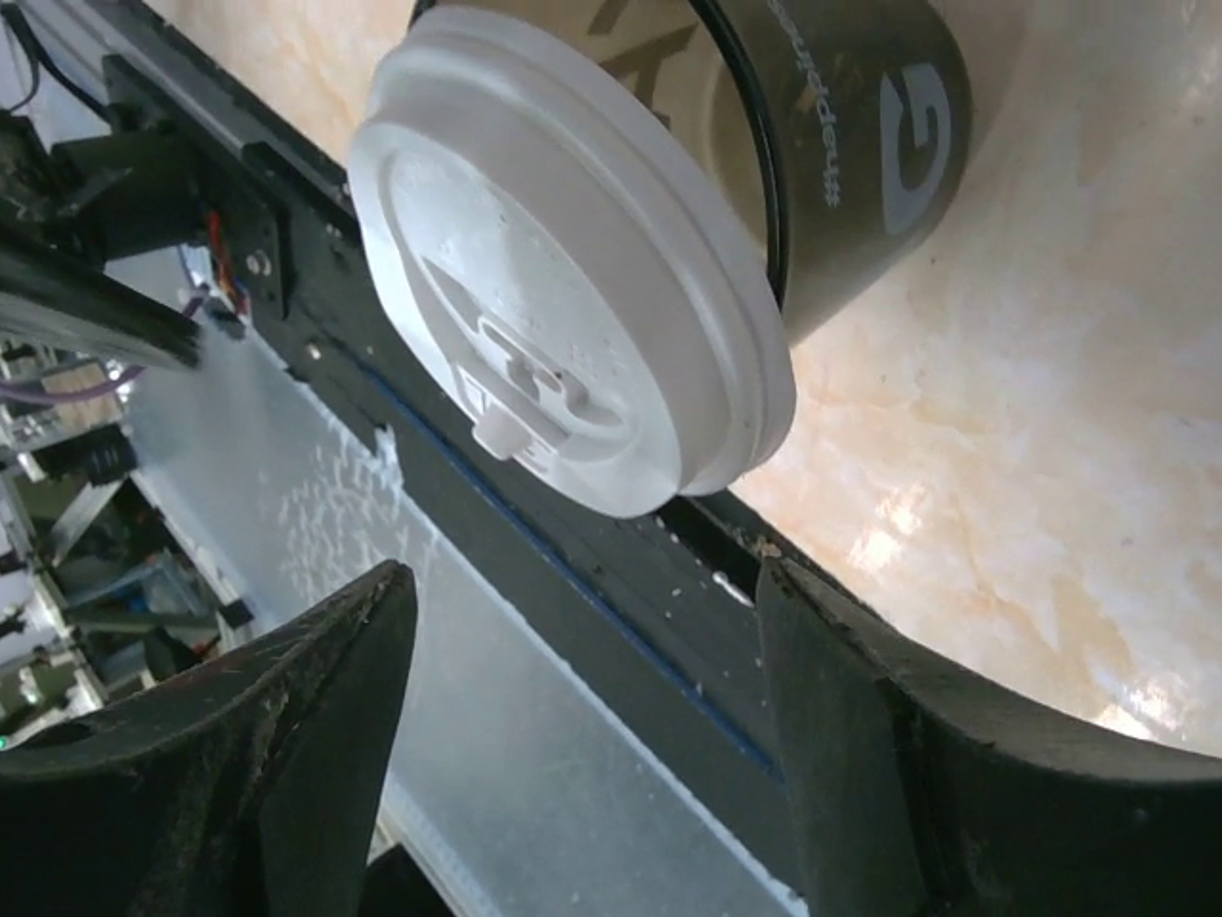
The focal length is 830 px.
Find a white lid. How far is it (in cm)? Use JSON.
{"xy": [564, 258], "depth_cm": 10.6}
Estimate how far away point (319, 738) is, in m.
0.098
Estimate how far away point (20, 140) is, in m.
0.393
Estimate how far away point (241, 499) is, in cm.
65.8
